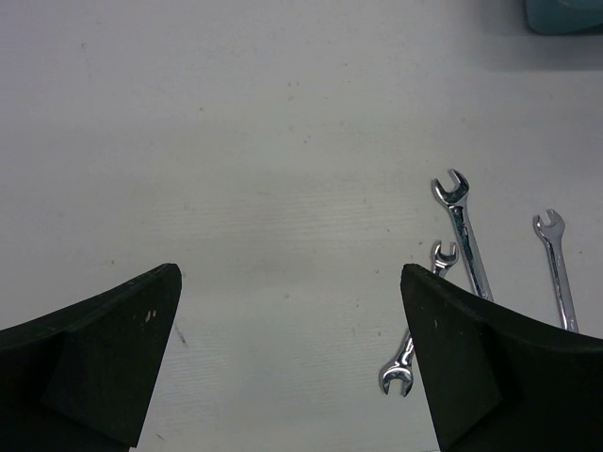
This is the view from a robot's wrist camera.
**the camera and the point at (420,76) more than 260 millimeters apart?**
Yes

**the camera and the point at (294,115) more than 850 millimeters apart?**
No

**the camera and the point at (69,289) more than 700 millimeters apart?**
No

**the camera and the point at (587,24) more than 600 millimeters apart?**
No

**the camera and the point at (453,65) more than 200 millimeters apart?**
Yes

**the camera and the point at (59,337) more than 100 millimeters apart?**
No

